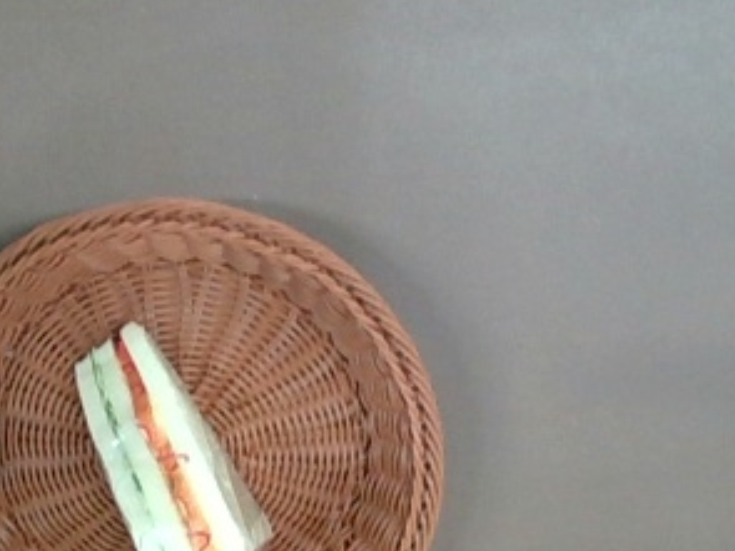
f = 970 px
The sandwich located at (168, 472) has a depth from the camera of 46.4 centimetres.
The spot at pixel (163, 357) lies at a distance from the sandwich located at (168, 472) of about 7.0 centimetres.
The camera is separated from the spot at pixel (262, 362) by 54.1 centimetres.
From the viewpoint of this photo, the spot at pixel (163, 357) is 50.9 centimetres away.
